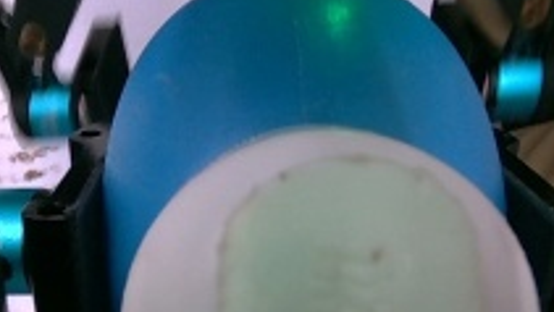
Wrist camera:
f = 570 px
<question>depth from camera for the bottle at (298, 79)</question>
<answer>3.1 in.</answer>
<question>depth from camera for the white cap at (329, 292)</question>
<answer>2.4 in.</answer>
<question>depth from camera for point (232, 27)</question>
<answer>3.4 in.</answer>
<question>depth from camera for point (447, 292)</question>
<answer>2.5 in.</answer>
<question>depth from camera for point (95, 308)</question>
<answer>3.4 in.</answer>
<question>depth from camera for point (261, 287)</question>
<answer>2.4 in.</answer>
